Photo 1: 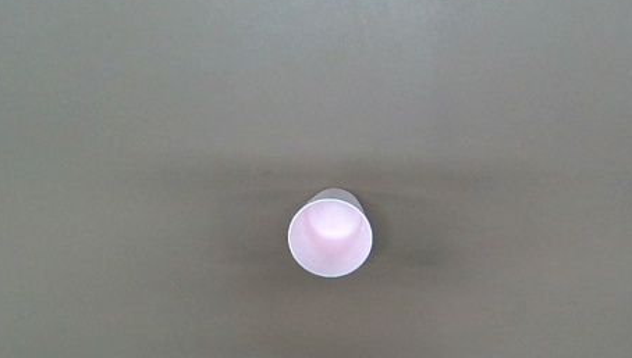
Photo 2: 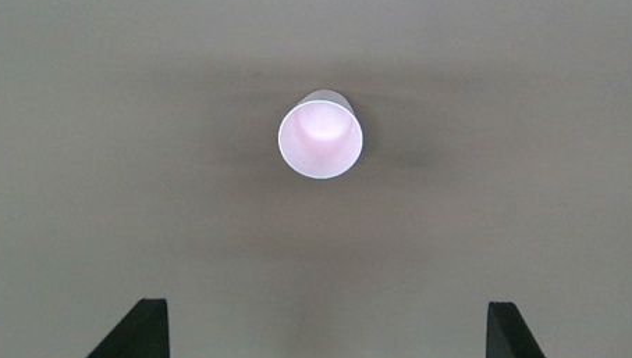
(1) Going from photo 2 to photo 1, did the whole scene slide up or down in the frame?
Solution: down
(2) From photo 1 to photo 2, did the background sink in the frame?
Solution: no
